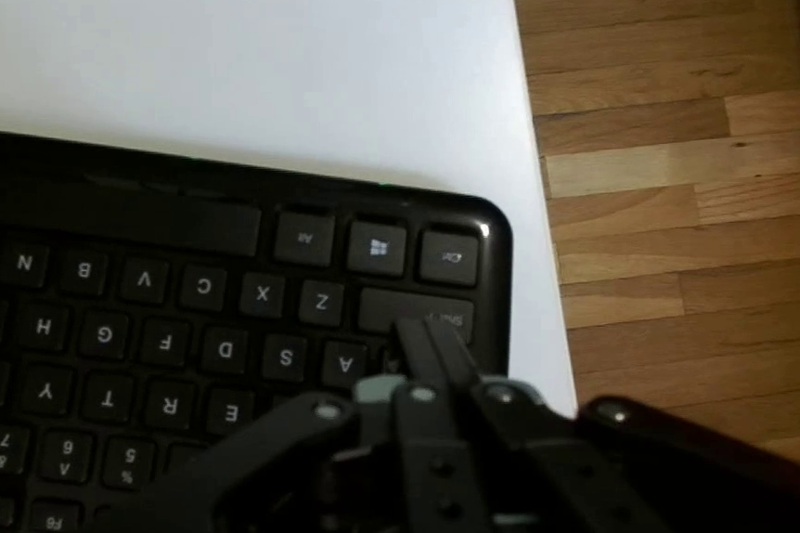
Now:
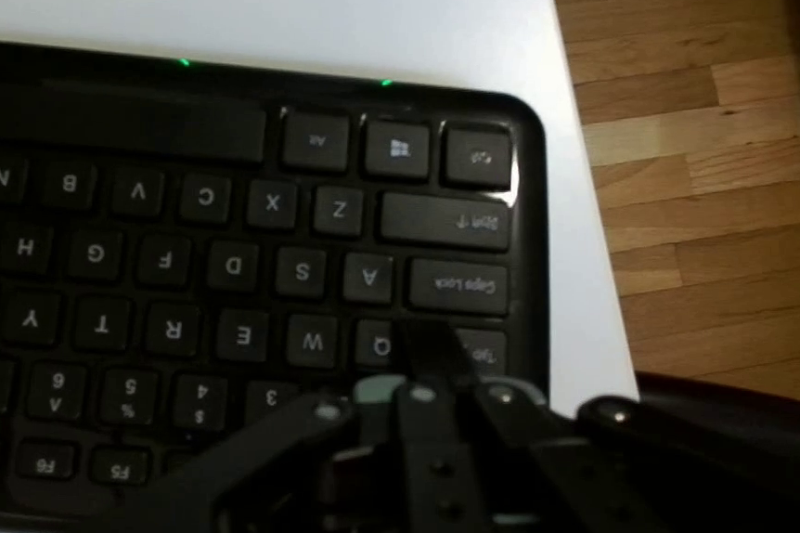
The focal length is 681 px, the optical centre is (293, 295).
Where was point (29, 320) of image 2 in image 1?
[44, 392]
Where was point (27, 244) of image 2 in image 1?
[45, 324]
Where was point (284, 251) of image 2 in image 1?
[270, 337]
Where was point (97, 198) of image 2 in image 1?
[108, 284]
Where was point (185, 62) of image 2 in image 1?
[191, 160]
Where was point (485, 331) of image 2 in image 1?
hidden
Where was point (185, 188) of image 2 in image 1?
[185, 277]
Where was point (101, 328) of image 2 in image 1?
[107, 401]
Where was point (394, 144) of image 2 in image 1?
[374, 243]
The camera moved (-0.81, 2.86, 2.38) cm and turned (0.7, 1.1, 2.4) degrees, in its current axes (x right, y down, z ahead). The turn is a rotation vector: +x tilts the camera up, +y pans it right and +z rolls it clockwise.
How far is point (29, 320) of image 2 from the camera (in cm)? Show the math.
In image 1: (44, 392)
Lens distortion: small
Without the rotation = (44, 392) rotated by (-0.7, -1.1, -2.4) degrees = (33, 412)
Disparity in y = 412 - 320 = 92 px
Pixels from centre = 412 - 295 = 117 px
Depth = (focal length · move down - pixels from centre · move ahead) / disparity = (681 · 2.86 - 117 · 2.38) / 92 = (1947.66 - 278.46) / 92 = 1669.2 / 92 = 18.1 cm
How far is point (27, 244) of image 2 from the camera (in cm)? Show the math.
In image 1: (45, 324)
Lens distortion: small
Without the rotation = (45, 324) rotated by (-0.7, -1.1, -2.4) degrees = (32, 343)
Disparity in y = 343 - 244 = 99 px
Pixels from centre = 343 - 295 = 48 px
Depth = (focal length · move down - pixels from centre · move ahead) / disparity = (681 · 2.86 - 48 · 2.38) / 99 = (1947.66 - 114.24) / 99 = 1833.42 / 99 = 18.5 cm
